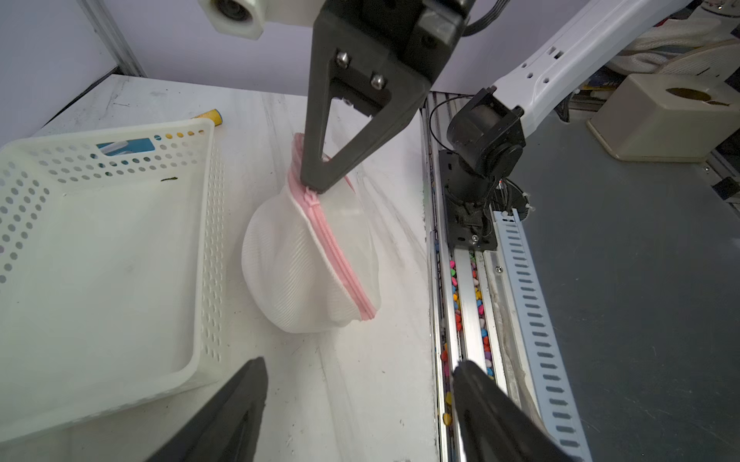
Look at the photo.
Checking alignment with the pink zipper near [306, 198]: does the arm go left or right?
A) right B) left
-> B
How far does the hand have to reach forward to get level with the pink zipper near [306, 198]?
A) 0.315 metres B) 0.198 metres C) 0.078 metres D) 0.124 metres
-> C
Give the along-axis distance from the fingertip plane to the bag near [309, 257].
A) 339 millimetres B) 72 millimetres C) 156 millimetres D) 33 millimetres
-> B
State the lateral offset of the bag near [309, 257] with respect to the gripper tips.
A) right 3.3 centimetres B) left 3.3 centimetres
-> B
